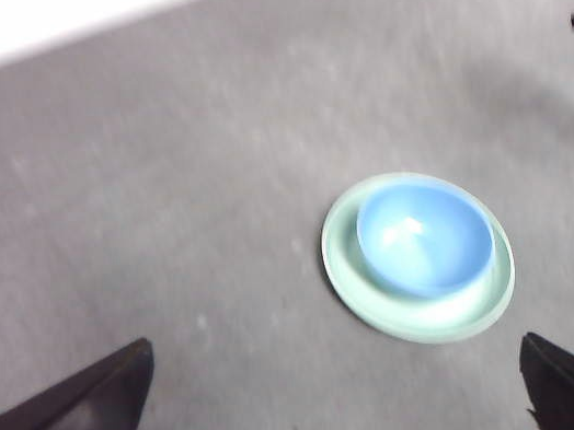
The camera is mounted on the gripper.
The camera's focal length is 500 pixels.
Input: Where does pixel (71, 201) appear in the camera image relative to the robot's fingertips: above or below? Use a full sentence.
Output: In the camera image, pixel (71, 201) is above the robot's fingertips.
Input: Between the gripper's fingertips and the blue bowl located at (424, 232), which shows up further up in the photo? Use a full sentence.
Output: The blue bowl located at (424, 232) is further up in the photo.
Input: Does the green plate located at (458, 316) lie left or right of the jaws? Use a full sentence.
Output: The green plate located at (458, 316) is positioned to the gripper's right.
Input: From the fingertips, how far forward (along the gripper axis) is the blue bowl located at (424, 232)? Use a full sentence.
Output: Looking down the gripper's axis, the fingertips are behind the blue bowl located at (424, 232) by 0.404m.
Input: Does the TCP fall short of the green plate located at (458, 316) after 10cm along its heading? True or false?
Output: true
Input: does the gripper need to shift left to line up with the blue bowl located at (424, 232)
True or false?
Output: false
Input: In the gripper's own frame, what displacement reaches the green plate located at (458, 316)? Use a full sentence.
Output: In gripper coordinates, the offset from the fingertips to the green plate located at (458, 316) is 0.118m to the right, 0.185m down and 0.332m forward.
